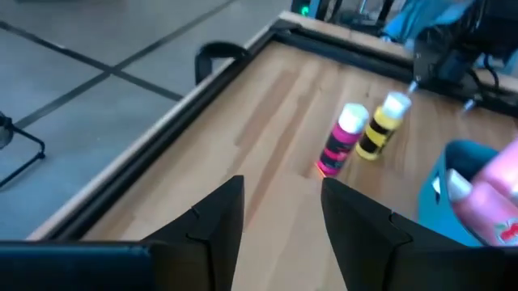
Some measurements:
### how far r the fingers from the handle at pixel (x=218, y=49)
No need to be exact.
about 41cm

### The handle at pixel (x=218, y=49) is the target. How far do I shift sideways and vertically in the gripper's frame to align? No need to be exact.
left 9cm and up 6cm

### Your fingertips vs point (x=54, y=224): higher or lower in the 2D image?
higher

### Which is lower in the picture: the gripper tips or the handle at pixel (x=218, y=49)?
the gripper tips

